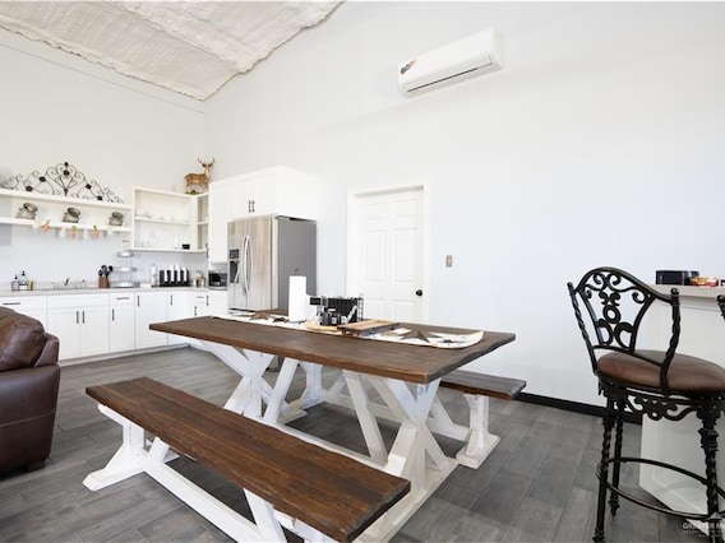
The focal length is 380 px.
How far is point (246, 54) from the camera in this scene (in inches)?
207

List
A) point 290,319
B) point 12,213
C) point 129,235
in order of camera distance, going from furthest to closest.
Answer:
point 129,235 > point 12,213 > point 290,319

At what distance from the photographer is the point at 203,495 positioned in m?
1.72

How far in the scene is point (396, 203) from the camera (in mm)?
4175

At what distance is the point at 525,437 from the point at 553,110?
2.54 m

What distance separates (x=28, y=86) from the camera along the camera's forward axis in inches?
180

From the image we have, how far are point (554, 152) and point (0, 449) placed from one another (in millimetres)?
4103

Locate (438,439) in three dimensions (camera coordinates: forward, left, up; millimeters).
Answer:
(2552, -496, -1105)

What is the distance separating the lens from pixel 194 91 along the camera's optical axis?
609cm

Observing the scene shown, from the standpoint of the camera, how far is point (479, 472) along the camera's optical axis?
2157mm

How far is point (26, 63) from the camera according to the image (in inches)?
179

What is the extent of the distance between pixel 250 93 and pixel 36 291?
148 inches

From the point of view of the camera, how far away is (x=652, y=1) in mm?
2820

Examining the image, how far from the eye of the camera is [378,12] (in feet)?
13.7

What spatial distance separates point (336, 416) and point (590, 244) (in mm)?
2355

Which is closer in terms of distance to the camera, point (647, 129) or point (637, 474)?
point (637, 474)

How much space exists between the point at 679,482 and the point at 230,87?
21.8ft

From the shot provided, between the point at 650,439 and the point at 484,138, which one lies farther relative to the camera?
the point at 484,138

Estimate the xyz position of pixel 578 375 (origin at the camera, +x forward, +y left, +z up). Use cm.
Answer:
(309, -169, -82)

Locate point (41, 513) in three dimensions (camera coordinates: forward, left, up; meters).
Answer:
(1.70, 1.47, -1.11)

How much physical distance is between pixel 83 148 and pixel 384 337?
5.30m

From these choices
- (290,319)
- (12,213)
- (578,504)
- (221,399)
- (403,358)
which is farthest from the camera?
(12,213)

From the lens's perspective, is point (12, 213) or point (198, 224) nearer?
point (12, 213)
